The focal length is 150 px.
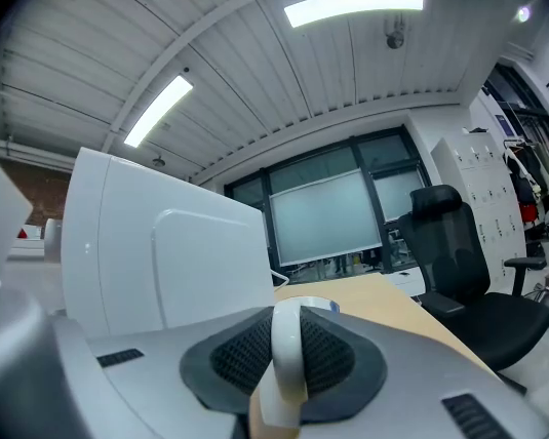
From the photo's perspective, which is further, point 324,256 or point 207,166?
point 207,166

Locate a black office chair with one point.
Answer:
[455,258]

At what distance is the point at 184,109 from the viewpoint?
1.72 metres

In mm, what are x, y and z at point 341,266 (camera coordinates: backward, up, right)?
(-2197, -719, 1027)

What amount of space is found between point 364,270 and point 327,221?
3.156 feet

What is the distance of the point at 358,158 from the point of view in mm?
2274

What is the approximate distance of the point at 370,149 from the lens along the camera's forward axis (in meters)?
2.29

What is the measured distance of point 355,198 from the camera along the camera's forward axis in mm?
2244

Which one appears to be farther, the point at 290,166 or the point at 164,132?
the point at 290,166

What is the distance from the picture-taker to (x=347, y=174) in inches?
92.67

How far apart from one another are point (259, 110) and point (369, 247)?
257.8cm

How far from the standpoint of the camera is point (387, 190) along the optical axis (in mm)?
2026

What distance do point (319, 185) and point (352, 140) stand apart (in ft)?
3.29

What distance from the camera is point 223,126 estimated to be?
218.6cm

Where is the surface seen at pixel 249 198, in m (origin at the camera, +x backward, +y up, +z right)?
(-3.198, 0.435, -0.511)

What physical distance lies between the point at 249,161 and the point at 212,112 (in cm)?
106.7

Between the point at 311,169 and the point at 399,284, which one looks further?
the point at 311,169

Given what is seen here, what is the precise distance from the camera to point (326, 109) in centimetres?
208.0
